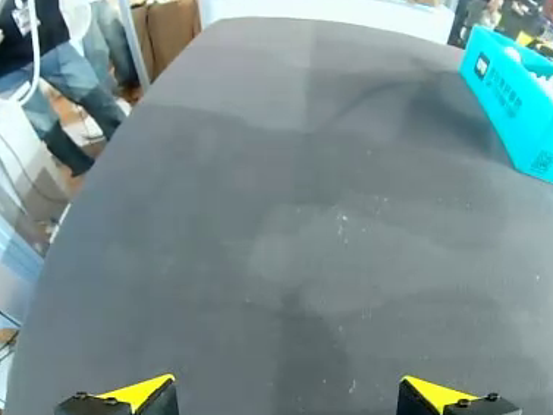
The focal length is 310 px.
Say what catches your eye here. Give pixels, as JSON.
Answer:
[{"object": "shoe-filled box", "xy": [546, 129]}]

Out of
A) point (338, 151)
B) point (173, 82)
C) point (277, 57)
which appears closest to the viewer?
point (338, 151)

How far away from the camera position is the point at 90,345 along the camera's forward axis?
237mm

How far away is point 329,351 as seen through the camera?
0.775ft

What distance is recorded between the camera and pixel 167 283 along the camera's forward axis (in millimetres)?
278

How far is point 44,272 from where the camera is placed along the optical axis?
28.8 centimetres

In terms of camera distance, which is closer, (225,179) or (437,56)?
(225,179)

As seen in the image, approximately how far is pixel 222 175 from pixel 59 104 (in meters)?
2.36

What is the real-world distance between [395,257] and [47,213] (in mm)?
1410

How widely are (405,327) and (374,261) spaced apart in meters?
0.07

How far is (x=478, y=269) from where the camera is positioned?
0.928 ft

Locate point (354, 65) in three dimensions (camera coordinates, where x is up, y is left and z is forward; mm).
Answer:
(298, -152, 572)

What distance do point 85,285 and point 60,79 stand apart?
1168mm

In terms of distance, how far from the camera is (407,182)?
36.0cm

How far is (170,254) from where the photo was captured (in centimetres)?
29.9

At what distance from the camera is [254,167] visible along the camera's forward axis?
1.226 feet

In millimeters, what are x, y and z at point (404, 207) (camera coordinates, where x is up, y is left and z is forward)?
(4, -146, 334)

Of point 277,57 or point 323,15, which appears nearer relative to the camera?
point 277,57
